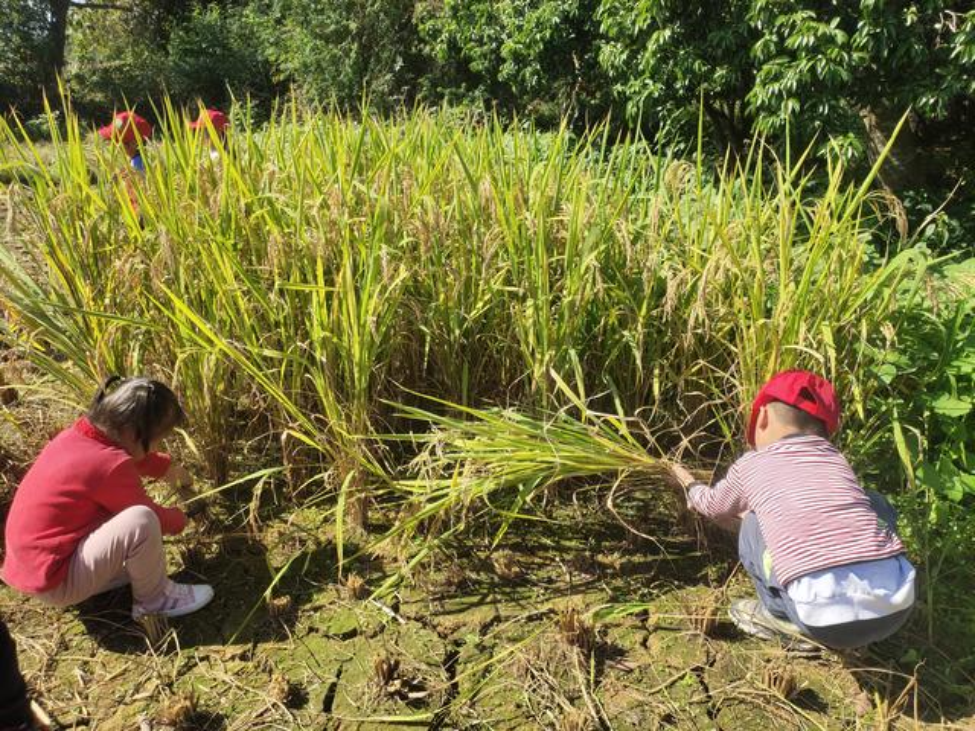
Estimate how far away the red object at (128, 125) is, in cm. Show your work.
Edge pixels: (98, 130), (152, 128)
Real size ~ 21.9 cm
Size in the image = sqrt((152 - 98)**2 + (130 - 128)**2) = 54 px
Focal length ~ 720 px
Depth = focal length * real size / size in the image = 720 * 21.9 / 54 = 292.0 cm
